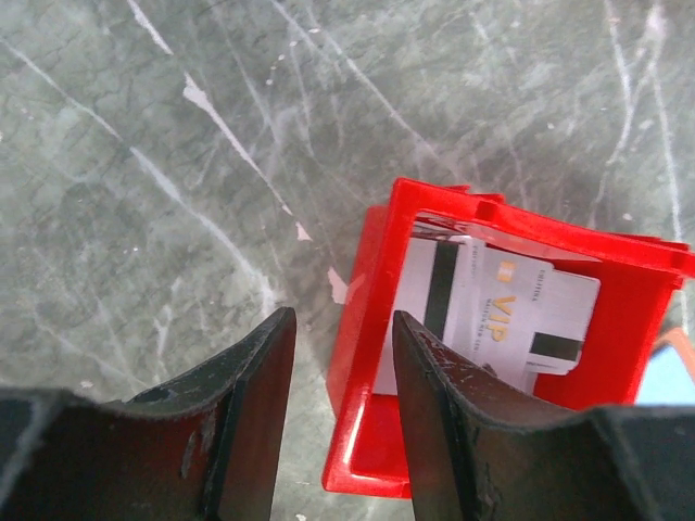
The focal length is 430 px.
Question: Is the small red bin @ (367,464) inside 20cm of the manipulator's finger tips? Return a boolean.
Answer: true

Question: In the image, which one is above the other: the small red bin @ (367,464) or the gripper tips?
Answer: the gripper tips

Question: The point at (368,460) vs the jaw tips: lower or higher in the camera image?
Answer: lower

